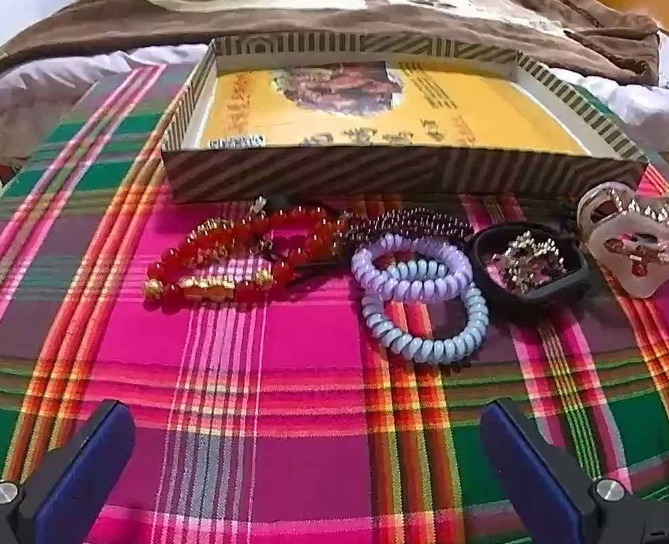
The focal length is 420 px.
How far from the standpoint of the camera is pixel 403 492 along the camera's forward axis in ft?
0.407

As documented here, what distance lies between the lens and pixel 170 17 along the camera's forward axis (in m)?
0.682

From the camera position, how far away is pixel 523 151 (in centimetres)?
21.7

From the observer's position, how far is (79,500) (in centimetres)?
6.8

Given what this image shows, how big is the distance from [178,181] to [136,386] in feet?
0.376

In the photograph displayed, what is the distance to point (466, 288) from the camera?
0.589 feet

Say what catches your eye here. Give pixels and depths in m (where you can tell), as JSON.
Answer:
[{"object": "shallow striped box", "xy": [383, 169], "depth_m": 0.220}, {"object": "brown blanket", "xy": [349, 3], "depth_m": 0.832}, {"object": "dark bead string", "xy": [410, 221]}, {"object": "plaid cloth", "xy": [301, 417], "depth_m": 0.142}]

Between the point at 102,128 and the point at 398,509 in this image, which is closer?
the point at 398,509

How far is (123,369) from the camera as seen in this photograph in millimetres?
149

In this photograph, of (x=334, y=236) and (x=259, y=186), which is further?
(x=259, y=186)

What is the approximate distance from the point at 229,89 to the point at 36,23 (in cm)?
63.0

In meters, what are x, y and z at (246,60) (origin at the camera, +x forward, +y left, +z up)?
(0.366, 0.084, 0.208)

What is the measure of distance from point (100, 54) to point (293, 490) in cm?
70.3

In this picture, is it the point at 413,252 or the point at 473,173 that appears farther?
the point at 473,173

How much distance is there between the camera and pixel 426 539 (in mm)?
113

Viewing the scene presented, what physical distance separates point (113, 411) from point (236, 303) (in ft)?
0.279

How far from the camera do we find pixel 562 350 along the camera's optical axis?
0.166 meters

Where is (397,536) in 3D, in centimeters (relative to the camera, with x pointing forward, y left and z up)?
(11.3, -2.1, -8.4)
